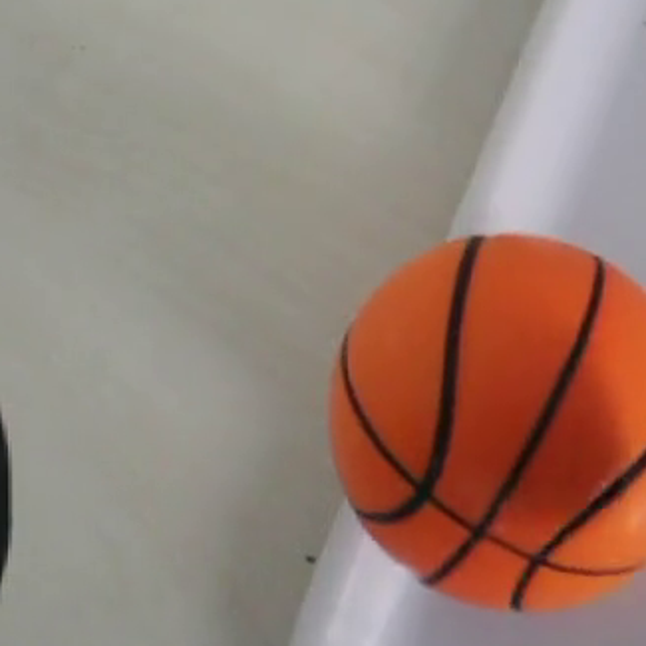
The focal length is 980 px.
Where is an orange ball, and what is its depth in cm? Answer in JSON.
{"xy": [507, 414], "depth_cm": 13.1}
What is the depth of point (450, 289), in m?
0.14
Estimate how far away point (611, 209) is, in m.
0.20
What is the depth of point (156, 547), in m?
0.20
